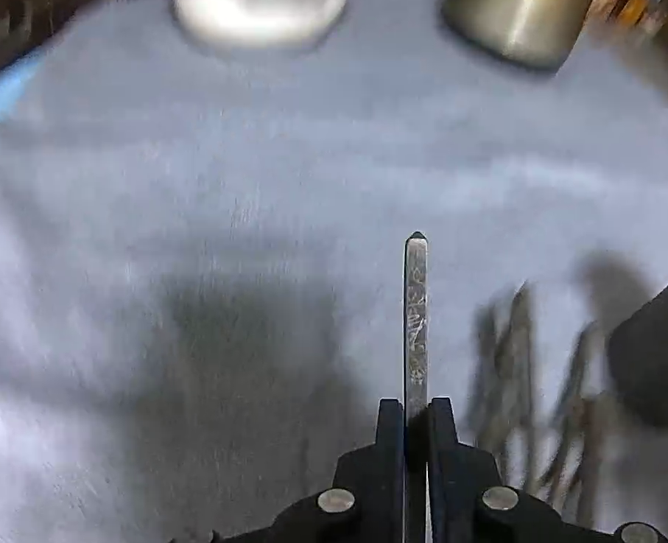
Out of the point at x=338, y=232 and the point at x=462, y=113, which is closer in?
Answer: The point at x=338, y=232
Out of the point at x=621, y=124 and the point at x=205, y=435, which is closer in?
Answer: The point at x=205, y=435
Out of the point at x=96, y=129 and the point at x=328, y=421, which is closer in?
Answer: The point at x=328, y=421
Please estimate how far the point at x=328, y=421 lies from the point at x=205, y=435. Use inches.
Answer: Approximately 2.2 inches
Now find how far the point at x=96, y=129 is from the point at x=462, y=113. Use inches.
Answer: Approximately 11.2 inches
Estimate depth: the point at x=529, y=76. Use inches.
Answer: Approximately 16.8 inches
